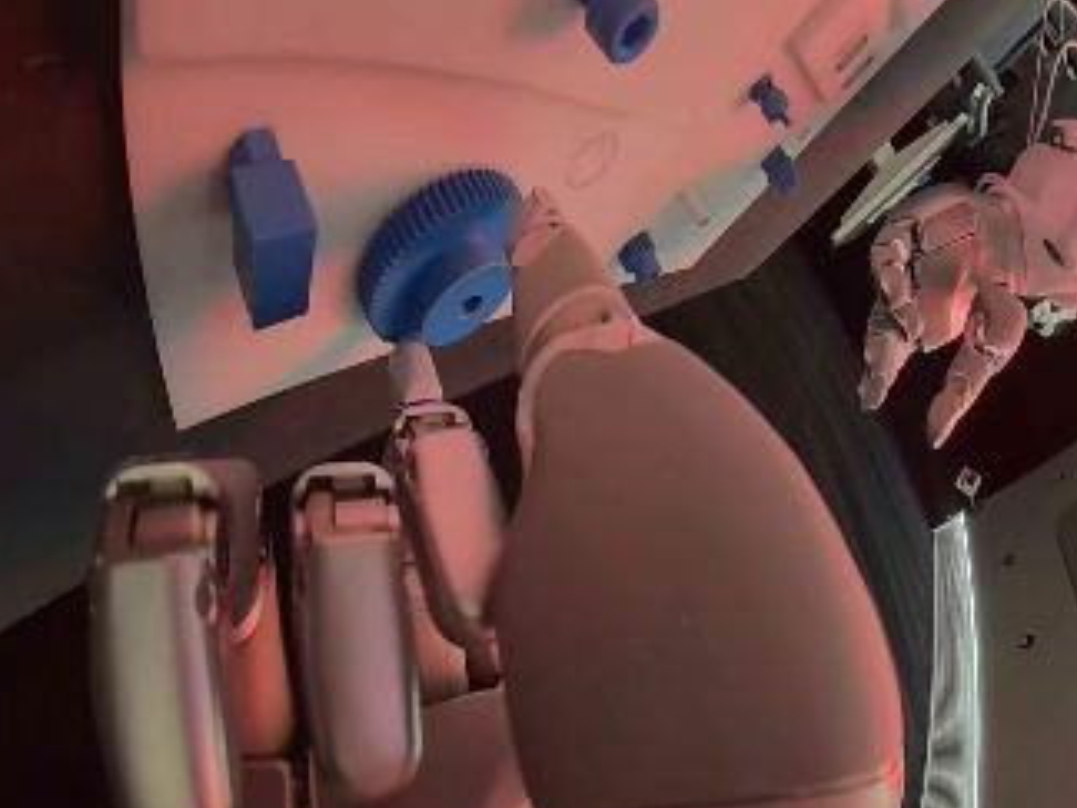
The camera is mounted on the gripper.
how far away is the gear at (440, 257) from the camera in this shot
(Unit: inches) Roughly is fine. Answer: Somewhere near 5 in.
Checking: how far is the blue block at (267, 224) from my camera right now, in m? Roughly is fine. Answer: Roughly 0.06 m from the viewpoint.
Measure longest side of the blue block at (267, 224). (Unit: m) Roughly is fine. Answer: About 0.03 m, I think.
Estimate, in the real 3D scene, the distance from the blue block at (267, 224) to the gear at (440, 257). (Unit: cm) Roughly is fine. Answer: That's roughly 6 cm.
